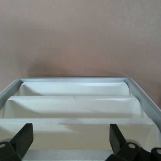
**how far is the drawer seen at <71, 132> away from the gripper tips
Roughly is fine.**
Roughly 0.03 m.

